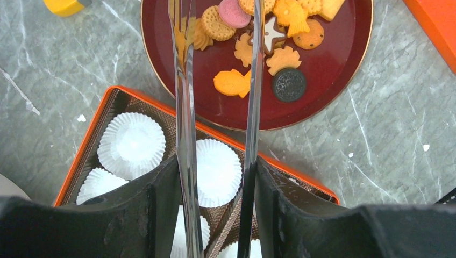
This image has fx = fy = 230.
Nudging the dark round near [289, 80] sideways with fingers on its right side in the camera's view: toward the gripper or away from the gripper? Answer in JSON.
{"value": "toward the gripper"}

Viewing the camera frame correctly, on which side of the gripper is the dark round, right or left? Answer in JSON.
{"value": "right"}

